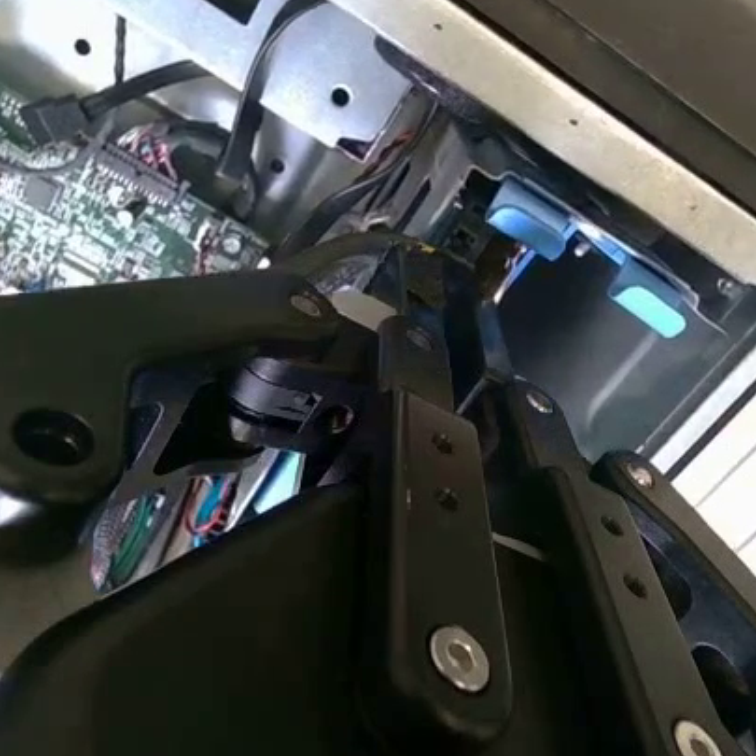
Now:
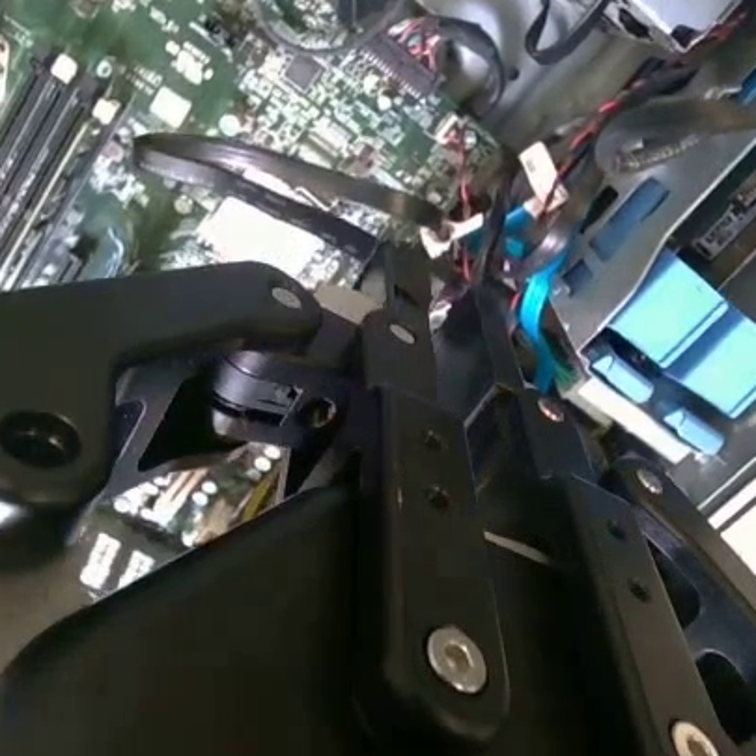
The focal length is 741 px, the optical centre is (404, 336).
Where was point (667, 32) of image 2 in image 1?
[331, 146]
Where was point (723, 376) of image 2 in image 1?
hidden
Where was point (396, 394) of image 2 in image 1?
on the gripper
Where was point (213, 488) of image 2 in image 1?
hidden
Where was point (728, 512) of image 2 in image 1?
hidden
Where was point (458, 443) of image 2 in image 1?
on the gripper
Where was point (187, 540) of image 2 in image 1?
hidden
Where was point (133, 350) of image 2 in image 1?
on the gripper
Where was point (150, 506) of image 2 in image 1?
out of view
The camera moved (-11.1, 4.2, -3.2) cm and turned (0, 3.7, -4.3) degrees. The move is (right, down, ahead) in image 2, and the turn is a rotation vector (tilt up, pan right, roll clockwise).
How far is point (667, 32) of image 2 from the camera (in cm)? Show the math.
Match in image 1: (331, 146)
Lens distortion: small
Corrected for the turn = (331, 146) rotated by (0, -3.7, 4.3) degrees = (297, 138)
Shift in x = 297 − 667 = -370 px
Pixels from centre = 297 − 404 = -107 px
Depth = (focal length × move right − pixels from centre × move ahead) / shift = (741 × (-11.1) − (-107) × (-3.2)) / (-370) = (-8225.1 − 342.4) / (-370) = -8567.5 / (-370) = 23.2 cm
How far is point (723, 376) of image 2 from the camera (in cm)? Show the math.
Match in image 1: hidden, so can't triangulate
Estimated depth ≈ 21.7 cm
